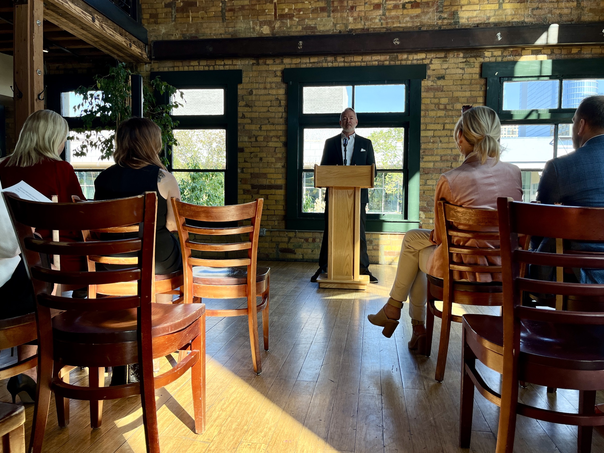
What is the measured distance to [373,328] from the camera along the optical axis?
320cm

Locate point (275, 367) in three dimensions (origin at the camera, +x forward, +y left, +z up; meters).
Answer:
(2.46, 0.16, -0.82)

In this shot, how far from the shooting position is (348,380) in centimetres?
228

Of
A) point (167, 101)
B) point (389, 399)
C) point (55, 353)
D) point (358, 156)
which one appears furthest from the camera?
point (167, 101)

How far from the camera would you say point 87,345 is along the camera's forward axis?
1382mm

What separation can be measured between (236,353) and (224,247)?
810mm

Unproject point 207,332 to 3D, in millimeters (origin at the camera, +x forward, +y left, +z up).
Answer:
(3098, 693, -782)

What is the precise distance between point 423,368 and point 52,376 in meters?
1.90

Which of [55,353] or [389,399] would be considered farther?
[389,399]

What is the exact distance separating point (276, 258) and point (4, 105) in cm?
519

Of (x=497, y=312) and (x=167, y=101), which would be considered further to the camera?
(x=167, y=101)

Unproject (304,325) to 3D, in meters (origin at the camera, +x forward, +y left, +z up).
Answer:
(3.27, -0.02, -0.77)

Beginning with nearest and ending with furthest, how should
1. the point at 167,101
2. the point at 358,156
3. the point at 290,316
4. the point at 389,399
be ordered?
the point at 389,399 < the point at 290,316 < the point at 358,156 < the point at 167,101

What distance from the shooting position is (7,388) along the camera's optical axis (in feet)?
6.60

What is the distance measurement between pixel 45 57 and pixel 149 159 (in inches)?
229

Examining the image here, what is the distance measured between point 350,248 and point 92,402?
9.86 feet

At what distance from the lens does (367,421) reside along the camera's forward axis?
73.0 inches

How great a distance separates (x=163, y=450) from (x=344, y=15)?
6.05 meters

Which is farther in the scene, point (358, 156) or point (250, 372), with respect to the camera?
point (358, 156)

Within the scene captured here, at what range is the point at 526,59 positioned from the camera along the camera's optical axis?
5.81 m

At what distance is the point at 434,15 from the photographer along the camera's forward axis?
594cm

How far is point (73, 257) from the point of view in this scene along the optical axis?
2.31 m

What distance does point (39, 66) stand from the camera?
14.0 feet
